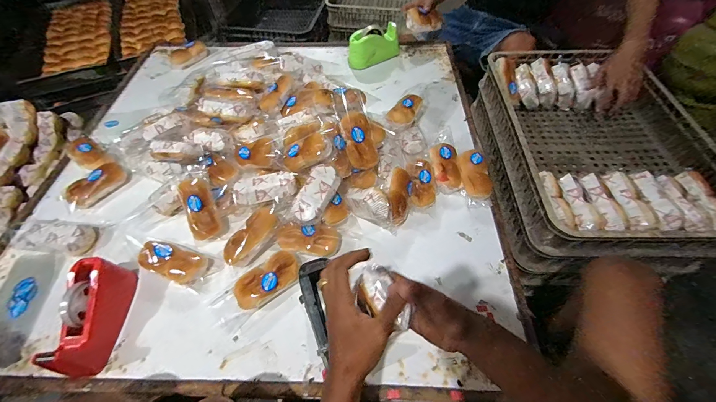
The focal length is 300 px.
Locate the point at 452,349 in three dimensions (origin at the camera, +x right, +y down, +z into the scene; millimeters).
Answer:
(120, 190, 389)

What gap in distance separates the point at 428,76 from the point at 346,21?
22.49 inches

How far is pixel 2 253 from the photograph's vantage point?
2.333 ft

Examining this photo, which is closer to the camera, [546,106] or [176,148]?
[176,148]

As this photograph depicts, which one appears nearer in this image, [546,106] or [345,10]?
[546,106]

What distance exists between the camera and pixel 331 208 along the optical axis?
0.733 metres

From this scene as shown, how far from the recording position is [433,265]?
67.5cm

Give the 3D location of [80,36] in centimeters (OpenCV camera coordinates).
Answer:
(-134.7, -80.1, 147.8)

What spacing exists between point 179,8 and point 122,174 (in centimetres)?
125.9

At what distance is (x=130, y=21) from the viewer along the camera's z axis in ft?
5.035

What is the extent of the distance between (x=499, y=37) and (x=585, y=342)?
100.7cm

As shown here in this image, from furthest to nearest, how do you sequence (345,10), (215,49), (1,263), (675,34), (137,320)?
(345,10) > (215,49) > (675,34) > (1,263) > (137,320)

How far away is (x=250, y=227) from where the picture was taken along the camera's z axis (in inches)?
26.70

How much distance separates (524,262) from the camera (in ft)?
2.214

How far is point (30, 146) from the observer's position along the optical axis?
906 mm

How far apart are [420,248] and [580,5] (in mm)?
925

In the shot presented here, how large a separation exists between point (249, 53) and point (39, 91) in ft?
3.418

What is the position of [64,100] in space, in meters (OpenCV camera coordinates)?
(-1.343, -0.459, 1.392)

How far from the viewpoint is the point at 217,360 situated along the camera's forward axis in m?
0.583

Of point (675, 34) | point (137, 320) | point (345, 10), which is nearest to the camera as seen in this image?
point (137, 320)

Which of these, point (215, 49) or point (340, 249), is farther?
point (215, 49)

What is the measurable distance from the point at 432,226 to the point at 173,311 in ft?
1.938

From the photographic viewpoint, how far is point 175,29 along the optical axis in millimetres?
1455
